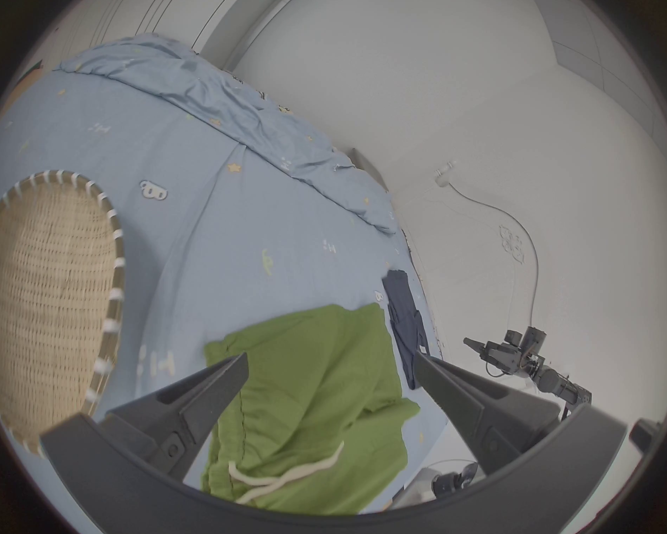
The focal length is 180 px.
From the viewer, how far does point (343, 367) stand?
30.7 centimetres

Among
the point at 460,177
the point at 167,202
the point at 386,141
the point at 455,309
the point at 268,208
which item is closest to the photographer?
the point at 167,202

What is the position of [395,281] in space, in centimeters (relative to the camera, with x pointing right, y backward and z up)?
(24.0, -69.2, -5.5)

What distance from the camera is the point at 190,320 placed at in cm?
19.0

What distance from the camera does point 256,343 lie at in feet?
0.729

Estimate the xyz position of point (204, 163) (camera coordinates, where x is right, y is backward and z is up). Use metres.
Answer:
(-0.264, -0.296, 0.213)

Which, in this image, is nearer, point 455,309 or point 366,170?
point 455,309

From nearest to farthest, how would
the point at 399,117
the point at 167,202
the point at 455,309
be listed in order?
1. the point at 167,202
2. the point at 455,309
3. the point at 399,117

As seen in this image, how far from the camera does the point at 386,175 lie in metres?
1.601

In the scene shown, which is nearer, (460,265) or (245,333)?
(245,333)

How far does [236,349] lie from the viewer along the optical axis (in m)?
0.195

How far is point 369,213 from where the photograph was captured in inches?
29.70

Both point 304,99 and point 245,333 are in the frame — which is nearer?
point 245,333

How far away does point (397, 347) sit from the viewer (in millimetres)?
527

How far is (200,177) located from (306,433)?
0.466 m

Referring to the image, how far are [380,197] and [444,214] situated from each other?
496mm

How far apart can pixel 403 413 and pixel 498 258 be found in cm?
88.7

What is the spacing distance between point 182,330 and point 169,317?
0.93 inches

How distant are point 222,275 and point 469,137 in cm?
174.5

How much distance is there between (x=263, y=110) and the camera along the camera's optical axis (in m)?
0.487

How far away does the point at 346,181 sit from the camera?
669mm

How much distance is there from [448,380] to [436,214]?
1.246 m

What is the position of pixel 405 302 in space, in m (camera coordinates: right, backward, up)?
(0.284, -0.686, -0.140)
